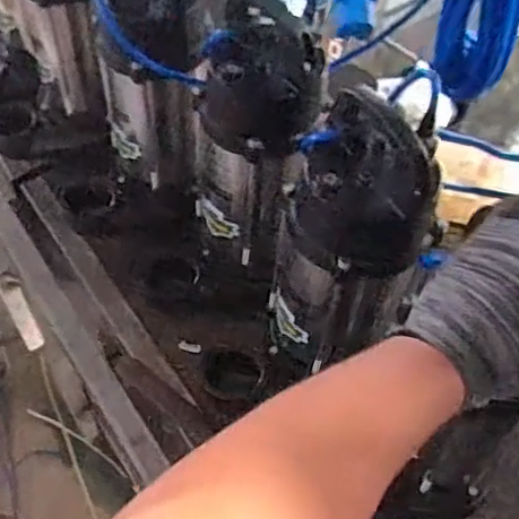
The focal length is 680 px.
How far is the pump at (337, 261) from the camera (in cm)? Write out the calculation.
Endpoints: (388, 102), (253, 396)
Physical size ≈ 31.3 cm
Apparent size = √((388 − 253)² + (396 − 102)²) = 324 px
Depth = focal length × physical size ÷ apparent size = 680 × 31.3 ÷ 324 = 65.7 cm
